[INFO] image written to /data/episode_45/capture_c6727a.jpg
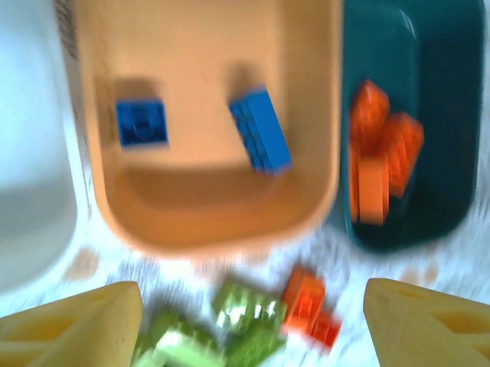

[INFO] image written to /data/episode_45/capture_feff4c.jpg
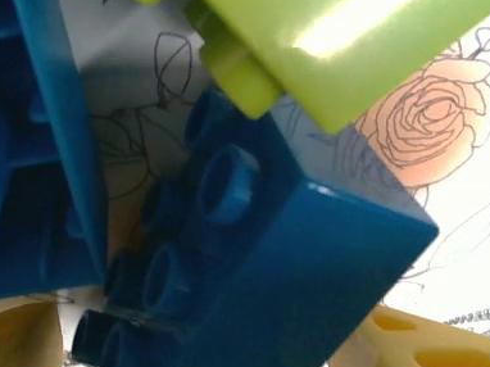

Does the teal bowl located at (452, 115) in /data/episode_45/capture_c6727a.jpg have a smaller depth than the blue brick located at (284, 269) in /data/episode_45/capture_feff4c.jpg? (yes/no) no
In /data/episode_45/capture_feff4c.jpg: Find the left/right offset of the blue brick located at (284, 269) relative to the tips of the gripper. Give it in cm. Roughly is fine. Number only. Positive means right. 1
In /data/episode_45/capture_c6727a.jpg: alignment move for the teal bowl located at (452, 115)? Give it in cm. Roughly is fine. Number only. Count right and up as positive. 21, 0
